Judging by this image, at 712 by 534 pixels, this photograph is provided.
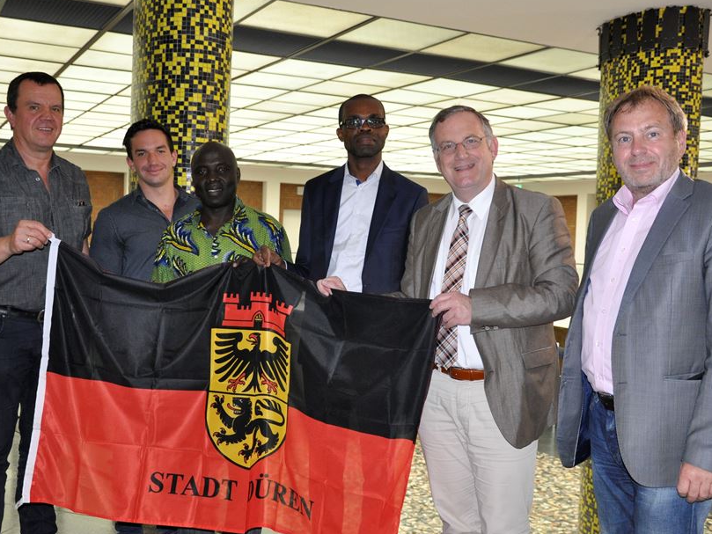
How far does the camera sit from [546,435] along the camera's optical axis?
16.6 feet

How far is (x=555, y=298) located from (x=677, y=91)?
152 inches

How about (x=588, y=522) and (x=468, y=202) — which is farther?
(x=588, y=522)

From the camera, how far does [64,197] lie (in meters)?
3.08

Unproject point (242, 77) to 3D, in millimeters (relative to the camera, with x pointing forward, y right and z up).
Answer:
(8850, -1339, 2234)

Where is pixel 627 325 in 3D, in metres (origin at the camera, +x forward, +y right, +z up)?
(2.06, 0.76, -0.16)

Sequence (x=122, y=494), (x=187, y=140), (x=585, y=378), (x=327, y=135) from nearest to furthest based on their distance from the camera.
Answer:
(x=585, y=378) < (x=122, y=494) < (x=187, y=140) < (x=327, y=135)

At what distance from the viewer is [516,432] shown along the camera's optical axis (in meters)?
2.40

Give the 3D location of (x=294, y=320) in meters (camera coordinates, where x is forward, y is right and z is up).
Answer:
(2.69, -0.22, -0.19)

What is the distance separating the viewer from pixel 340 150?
15.7 metres

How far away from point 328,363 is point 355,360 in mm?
100

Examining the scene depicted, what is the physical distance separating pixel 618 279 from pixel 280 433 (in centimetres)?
129

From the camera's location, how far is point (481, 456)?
2.47 meters

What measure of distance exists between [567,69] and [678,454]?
22.3ft

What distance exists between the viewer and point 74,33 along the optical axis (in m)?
7.15

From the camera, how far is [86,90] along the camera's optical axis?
32.1ft

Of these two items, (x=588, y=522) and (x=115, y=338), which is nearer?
(x=115, y=338)

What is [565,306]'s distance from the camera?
2.38 metres

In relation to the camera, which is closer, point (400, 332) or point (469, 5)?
point (400, 332)

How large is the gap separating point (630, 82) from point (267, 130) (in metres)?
8.31

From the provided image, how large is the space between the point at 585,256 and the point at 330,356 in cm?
93

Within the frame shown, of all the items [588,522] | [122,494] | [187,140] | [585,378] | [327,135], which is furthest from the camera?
[327,135]

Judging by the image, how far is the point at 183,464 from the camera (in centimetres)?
273
